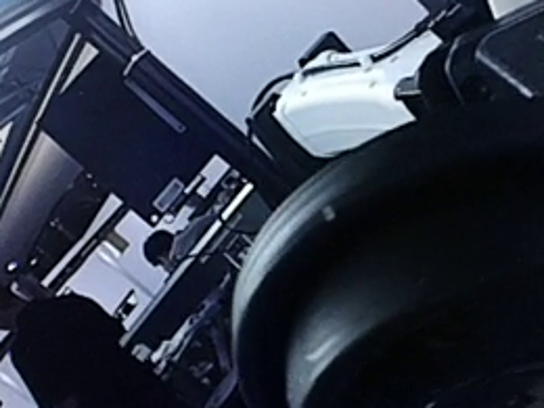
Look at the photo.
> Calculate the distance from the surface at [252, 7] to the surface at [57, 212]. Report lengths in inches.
151.4 inches.
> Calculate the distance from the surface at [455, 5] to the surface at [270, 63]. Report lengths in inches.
21.6 inches.
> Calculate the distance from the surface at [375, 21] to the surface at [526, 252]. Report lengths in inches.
26.2 inches.
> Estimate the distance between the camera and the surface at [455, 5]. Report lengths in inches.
10.1 inches.
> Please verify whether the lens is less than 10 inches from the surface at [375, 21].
No.
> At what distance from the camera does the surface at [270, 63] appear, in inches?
31.3 inches.
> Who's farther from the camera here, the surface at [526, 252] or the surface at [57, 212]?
The surface at [57, 212].
